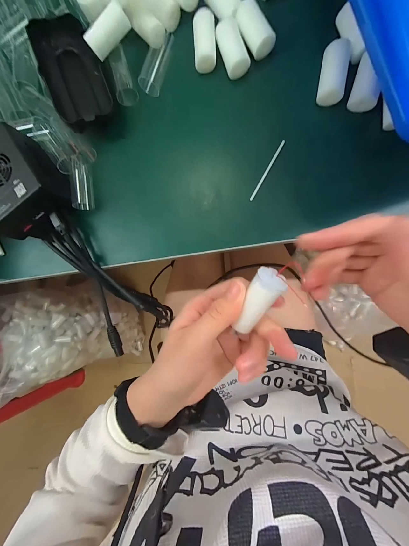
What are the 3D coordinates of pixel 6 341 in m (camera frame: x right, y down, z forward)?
(-0.604, 0.208, 0.661)

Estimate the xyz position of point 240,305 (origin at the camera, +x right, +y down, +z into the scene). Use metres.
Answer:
(0.025, 0.023, 0.149)

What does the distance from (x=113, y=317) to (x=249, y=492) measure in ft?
2.323

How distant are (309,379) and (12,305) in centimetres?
80.5

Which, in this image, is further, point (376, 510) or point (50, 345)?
point (50, 345)

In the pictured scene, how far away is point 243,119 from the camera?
0.237 m

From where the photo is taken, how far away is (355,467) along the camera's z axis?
228mm

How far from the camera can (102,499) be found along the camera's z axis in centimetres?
21.7

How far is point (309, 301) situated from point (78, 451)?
406 millimetres

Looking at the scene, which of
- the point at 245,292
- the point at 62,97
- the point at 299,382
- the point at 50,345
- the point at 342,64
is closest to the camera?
the point at 245,292

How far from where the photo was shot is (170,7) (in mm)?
202

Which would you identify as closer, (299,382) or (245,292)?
(245,292)

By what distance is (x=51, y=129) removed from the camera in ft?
0.742

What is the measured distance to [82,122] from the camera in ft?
0.665

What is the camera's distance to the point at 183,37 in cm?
20.4

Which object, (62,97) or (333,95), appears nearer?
(333,95)

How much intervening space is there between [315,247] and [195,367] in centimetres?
11.4

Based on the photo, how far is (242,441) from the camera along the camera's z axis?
251 millimetres

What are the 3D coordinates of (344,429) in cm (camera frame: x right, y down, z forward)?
(17.0, 18.9, 26.2)

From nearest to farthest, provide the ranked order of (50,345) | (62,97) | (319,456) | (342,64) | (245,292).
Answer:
1. (245,292)
2. (342,64)
3. (62,97)
4. (319,456)
5. (50,345)

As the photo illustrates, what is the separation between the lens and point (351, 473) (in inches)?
8.82

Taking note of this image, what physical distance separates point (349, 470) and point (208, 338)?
0.769 feet

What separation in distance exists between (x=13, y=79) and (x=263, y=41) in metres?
0.264
